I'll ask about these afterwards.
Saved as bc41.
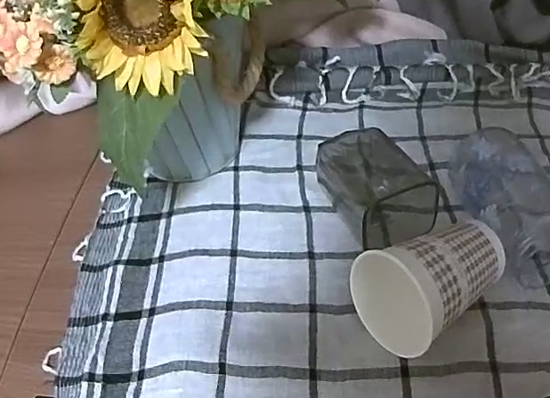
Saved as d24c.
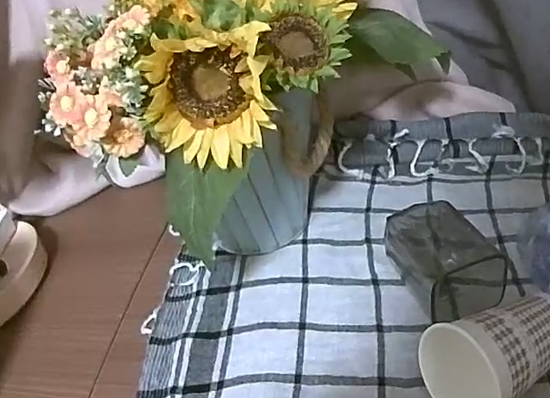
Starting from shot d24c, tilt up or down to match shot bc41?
down
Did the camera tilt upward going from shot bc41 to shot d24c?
yes
